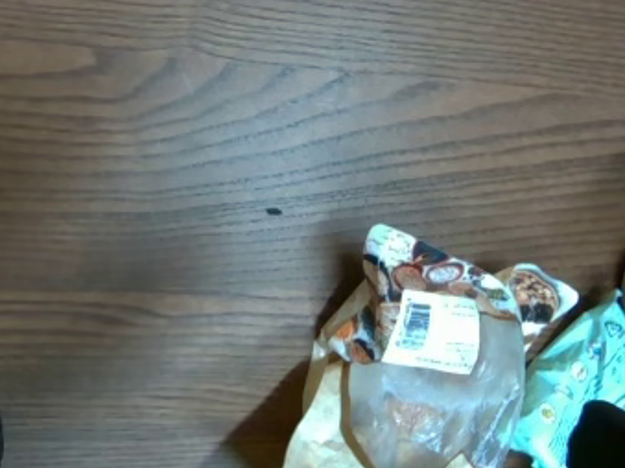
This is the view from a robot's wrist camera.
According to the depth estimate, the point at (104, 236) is 299 mm from the camera.
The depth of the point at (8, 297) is 289 mm.
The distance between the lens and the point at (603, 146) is 374 mm.
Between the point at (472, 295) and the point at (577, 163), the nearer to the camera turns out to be the point at (472, 295).
